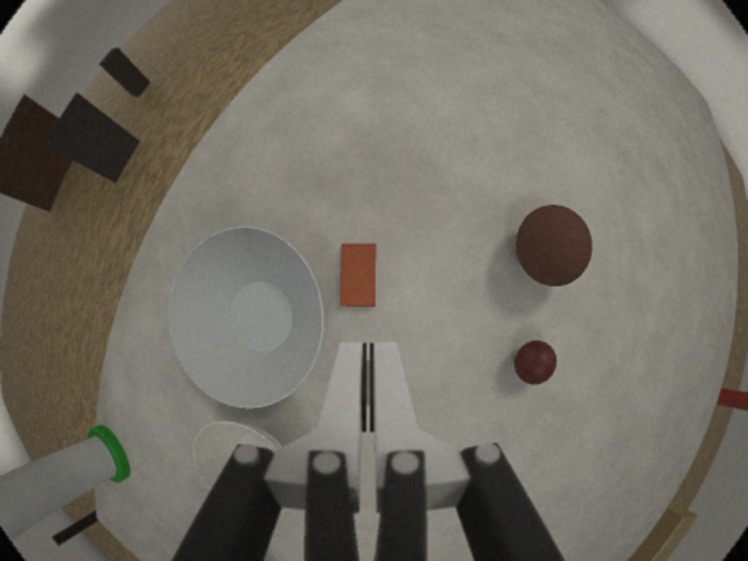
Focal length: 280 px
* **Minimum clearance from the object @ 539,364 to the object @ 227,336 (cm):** 16.2
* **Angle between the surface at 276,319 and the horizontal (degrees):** 0
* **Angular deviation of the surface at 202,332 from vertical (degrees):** 39
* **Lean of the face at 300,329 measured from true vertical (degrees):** 40
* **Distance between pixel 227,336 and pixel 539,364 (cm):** 26.8
